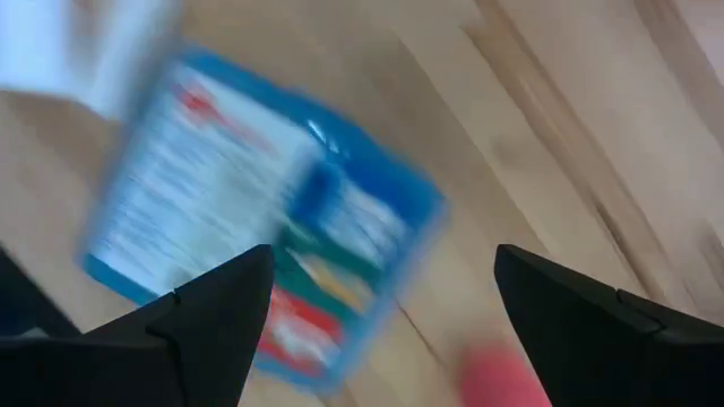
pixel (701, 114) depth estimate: 0.208 m
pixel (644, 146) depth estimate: 0.212 m
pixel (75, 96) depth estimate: 0.210 m
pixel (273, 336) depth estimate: 0.191 m
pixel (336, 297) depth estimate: 0.186 m
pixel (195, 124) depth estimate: 0.173 m
